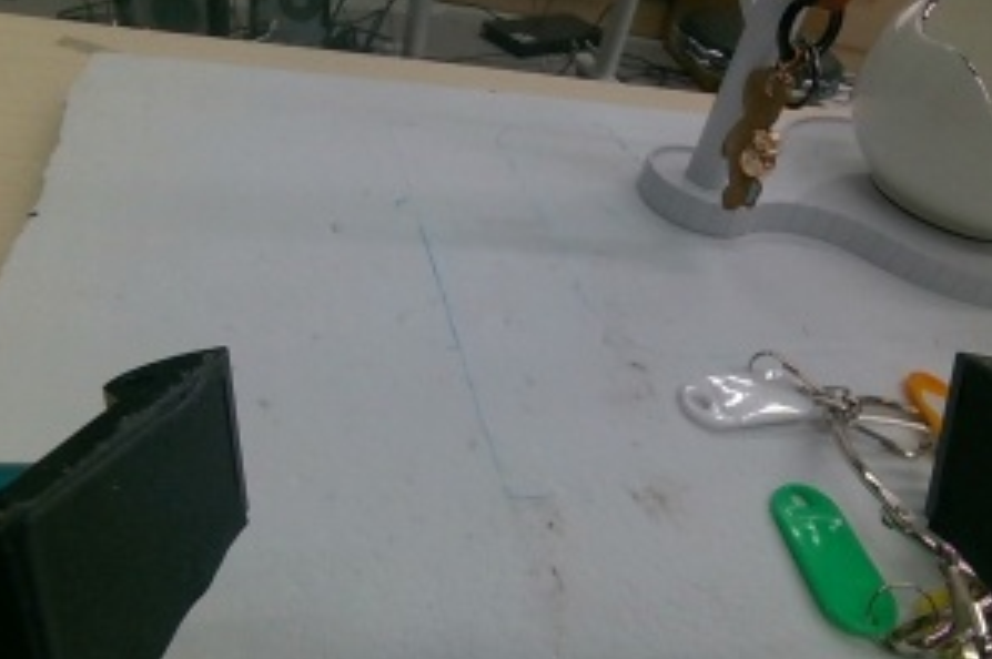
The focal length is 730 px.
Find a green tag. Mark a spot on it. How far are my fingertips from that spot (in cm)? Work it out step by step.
Where the fingertips would meet: at (574, 387), depth ~ 11.4 cm
Green tag: at (853, 597), depth ~ 19.2 cm
Ahead = object depth - fingertip depth = 19.2 - 11.4 = 7.8 cm
Right of the fingertips ~ 8.2 cm
Down from the fingertips ~ 6.2 cm
Total distance = sqrt(ahead**2 + right**2 + down**2) = sqrt(7.8**2 + 8.2**2 + 6.2**2) = 12.9 cm
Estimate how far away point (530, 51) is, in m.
2.243
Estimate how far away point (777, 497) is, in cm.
21.5
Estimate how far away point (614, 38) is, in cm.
206.4
